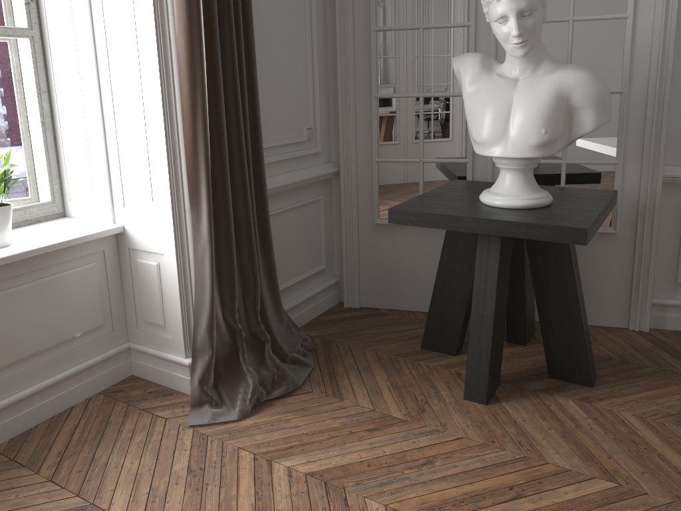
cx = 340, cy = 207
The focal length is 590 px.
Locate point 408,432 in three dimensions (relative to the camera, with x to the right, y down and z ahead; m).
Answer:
(0.25, 0.82, 2.14)

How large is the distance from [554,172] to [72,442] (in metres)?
2.39

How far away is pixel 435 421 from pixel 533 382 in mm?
519

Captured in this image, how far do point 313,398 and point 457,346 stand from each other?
2.39 ft

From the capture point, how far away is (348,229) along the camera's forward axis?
323 cm

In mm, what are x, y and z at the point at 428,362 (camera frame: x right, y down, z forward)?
(399, 699, 2660)

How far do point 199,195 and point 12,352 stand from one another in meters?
0.89

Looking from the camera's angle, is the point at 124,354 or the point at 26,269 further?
the point at 124,354

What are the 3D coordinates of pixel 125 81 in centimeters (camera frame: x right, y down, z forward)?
(-84, -49, 229)

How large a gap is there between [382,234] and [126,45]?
1611 millimetres

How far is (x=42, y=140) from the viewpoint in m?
2.52

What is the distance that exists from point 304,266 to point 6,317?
1416 millimetres

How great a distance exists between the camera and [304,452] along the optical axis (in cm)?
204

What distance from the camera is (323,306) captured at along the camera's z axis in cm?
326

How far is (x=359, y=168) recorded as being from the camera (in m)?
3.16

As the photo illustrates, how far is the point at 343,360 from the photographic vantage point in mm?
2702

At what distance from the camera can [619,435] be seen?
208 cm

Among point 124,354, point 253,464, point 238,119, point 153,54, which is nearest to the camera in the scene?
point 253,464

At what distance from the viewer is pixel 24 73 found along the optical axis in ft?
8.36

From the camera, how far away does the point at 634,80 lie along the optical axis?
2707 mm

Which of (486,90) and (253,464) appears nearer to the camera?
(253,464)

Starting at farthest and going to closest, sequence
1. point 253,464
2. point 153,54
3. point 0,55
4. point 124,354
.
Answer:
point 0,55 > point 124,354 > point 153,54 > point 253,464

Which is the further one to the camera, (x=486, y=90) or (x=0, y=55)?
(x=0, y=55)
